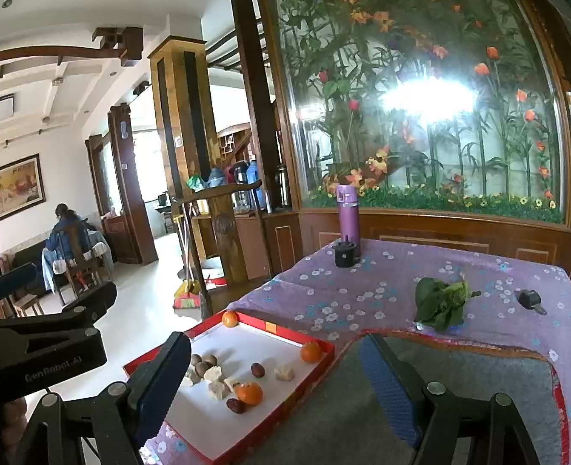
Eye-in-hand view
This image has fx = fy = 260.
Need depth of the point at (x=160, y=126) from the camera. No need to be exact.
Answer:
2.3 m.
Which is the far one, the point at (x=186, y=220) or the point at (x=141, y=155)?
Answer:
The point at (x=141, y=155).
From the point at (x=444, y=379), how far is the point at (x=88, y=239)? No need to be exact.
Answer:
3.5 m.
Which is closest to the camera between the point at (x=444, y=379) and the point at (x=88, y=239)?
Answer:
The point at (x=444, y=379).
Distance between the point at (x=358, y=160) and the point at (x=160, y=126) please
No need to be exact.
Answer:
1.9 m.
